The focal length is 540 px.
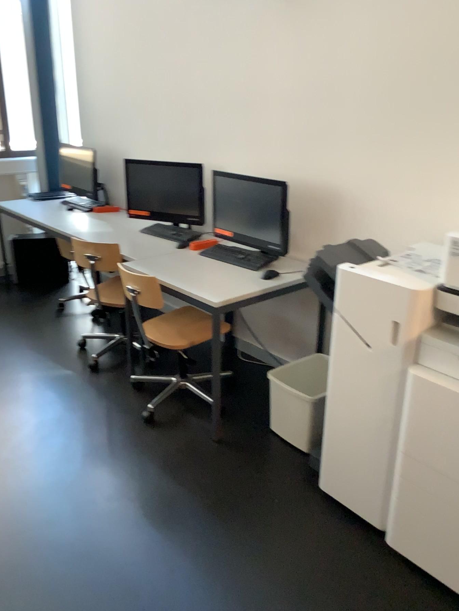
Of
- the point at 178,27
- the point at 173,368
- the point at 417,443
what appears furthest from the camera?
the point at 178,27

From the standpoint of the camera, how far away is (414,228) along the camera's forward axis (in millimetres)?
2471

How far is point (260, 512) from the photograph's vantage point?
221 centimetres

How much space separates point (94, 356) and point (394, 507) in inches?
83.7

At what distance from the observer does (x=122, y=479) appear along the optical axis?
2.39 meters

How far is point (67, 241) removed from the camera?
11.4 feet

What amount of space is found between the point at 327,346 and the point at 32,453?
5.10 ft

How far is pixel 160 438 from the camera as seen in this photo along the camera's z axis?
106 inches

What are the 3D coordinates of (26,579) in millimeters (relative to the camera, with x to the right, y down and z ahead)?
(-693, 939, 1894)

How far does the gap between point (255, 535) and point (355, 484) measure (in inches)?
16.9

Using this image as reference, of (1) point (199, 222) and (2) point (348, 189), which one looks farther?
(1) point (199, 222)

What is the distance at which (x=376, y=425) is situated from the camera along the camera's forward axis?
1.95 meters

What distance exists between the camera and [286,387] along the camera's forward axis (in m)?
2.60

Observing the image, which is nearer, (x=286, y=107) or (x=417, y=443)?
(x=417, y=443)

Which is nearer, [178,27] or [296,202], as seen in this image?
[296,202]

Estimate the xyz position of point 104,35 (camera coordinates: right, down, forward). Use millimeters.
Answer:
(-962, -2074, 4140)

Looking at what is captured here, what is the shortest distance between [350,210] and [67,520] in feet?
6.21

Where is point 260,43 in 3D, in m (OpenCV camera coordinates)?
(0.17, -1.42, 2.91)

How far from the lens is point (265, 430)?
9.04 feet

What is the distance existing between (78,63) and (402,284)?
13.0ft

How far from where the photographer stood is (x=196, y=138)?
3.52 metres

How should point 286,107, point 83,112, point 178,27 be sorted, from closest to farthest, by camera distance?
point 286,107 → point 178,27 → point 83,112

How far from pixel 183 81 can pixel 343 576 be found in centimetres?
295
